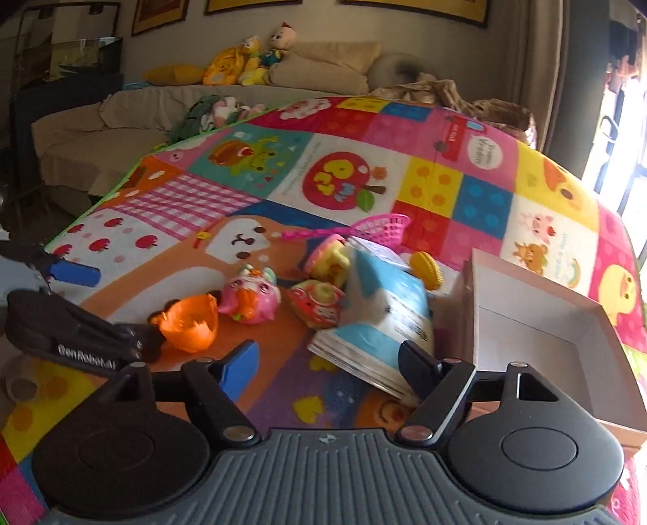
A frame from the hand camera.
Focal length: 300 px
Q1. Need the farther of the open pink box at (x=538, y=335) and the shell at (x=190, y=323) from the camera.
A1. Of the open pink box at (x=538, y=335) and the shell at (x=190, y=323), the one sitting further away is the open pink box.

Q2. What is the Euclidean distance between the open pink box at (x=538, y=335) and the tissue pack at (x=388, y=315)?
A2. Measured in 3D, the distance from the open pink box at (x=538, y=335) to the tissue pack at (x=388, y=315) is 9.3 inches.

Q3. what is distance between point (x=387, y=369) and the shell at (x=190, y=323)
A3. The estimated distance from the shell at (x=190, y=323) to point (x=387, y=369) is 6.0 inches.

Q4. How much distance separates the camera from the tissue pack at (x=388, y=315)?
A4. The image puts the tissue pack at (x=388, y=315) at a depth of 8.0 inches.

